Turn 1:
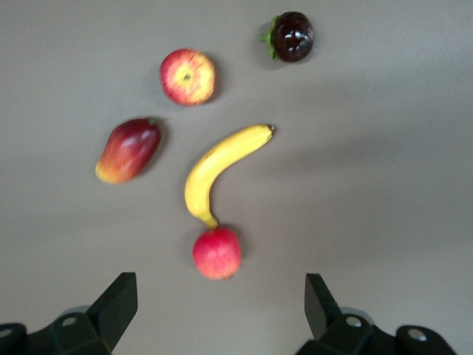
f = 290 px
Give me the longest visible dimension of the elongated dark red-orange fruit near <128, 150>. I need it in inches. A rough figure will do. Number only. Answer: 5
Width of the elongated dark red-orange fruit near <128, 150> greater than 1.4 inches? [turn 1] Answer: Yes
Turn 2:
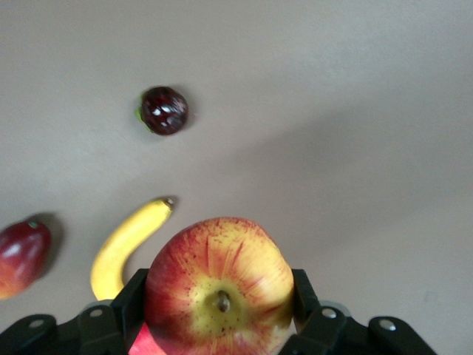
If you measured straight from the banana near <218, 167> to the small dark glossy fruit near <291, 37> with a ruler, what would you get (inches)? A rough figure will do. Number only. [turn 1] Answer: 8
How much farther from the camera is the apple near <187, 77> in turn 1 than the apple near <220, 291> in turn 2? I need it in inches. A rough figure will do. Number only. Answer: 10
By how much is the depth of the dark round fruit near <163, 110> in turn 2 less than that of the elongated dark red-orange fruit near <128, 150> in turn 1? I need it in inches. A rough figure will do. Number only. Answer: 3
